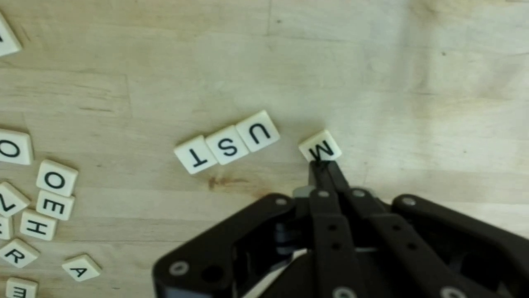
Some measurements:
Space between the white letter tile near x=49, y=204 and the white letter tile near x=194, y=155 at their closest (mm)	71
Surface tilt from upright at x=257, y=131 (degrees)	87
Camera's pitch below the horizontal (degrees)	61
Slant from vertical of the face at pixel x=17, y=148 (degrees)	89
